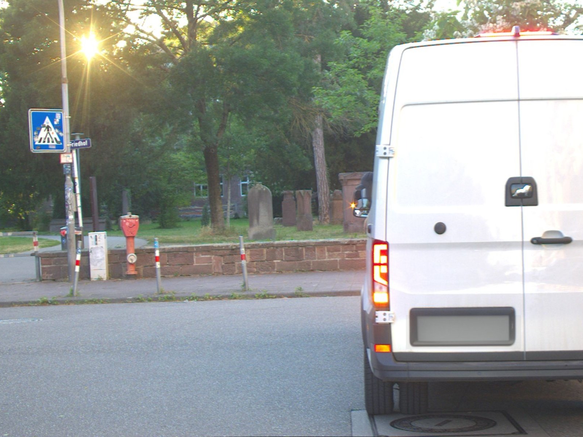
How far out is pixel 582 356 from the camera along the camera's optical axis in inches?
301

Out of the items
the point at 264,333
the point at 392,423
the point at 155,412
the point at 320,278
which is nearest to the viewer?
the point at 392,423

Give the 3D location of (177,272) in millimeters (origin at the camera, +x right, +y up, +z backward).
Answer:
(-2233, -1059, -24530)

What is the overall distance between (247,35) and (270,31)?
3.05 feet

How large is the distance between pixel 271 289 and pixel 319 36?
2336cm

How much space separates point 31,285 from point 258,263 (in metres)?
4.46

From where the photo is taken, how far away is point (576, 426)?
333 inches

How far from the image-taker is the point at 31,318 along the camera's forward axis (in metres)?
18.5

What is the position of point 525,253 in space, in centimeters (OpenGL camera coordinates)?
(144, -22, -767)

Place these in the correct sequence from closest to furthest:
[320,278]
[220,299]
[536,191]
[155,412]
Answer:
[536,191], [155,412], [220,299], [320,278]

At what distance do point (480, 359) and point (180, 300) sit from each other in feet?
45.0

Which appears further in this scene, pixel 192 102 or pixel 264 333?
pixel 192 102

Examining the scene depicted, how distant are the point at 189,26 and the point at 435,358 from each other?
143ft

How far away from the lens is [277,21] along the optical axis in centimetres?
4045

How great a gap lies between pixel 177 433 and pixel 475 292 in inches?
89.0

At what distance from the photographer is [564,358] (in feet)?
25.0

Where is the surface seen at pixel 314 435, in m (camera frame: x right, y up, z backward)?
(0.15, -1.43, -8.26)

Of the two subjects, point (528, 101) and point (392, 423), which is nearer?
point (528, 101)

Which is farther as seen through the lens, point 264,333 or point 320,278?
point 320,278

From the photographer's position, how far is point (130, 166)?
72570mm

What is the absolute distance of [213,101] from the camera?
44.6 m

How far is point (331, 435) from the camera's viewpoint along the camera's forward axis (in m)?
8.30

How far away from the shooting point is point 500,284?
768 cm
